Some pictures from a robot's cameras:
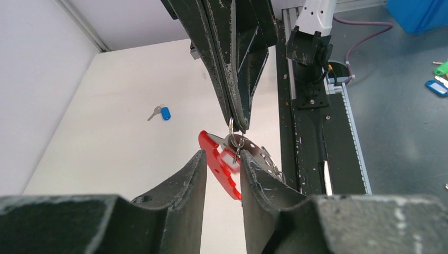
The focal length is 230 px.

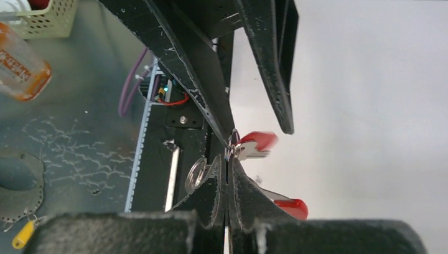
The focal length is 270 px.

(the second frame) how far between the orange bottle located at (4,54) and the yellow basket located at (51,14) 5.6 inches
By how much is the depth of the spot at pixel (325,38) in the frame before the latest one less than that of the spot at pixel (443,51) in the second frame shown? 3.6 inches
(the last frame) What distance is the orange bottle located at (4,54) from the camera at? 18.2 inches
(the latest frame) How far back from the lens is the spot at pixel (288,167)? 18.7 inches
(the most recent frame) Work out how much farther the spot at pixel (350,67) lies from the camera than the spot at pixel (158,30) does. 16.5 inches
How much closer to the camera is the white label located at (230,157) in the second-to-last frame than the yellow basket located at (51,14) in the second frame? 15.6 inches
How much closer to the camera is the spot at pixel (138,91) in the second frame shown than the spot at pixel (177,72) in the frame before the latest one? 7.2 inches
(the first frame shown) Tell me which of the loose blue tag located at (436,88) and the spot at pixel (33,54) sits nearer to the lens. the loose blue tag located at (436,88)
